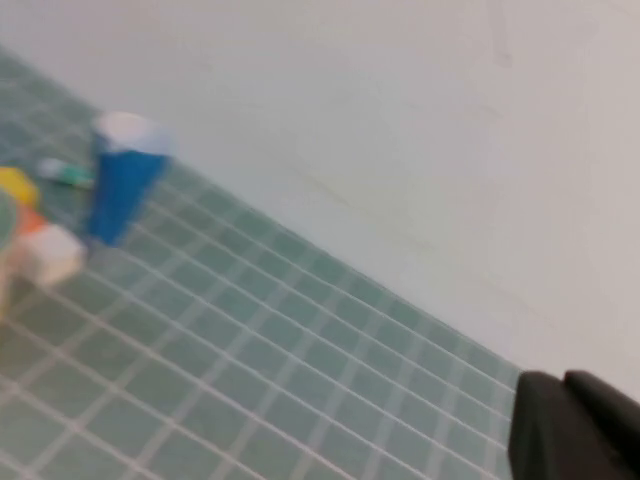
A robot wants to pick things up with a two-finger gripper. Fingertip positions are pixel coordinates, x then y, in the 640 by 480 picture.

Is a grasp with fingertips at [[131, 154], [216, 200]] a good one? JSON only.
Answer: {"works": false, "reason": "finger_hits_object"}

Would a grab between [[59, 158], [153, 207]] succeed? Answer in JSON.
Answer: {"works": false, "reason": "slips"}

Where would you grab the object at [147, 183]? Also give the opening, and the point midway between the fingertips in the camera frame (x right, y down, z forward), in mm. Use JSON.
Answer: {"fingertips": [[75, 146], [171, 176]], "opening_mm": 76, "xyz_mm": [-150, -69, 487]}

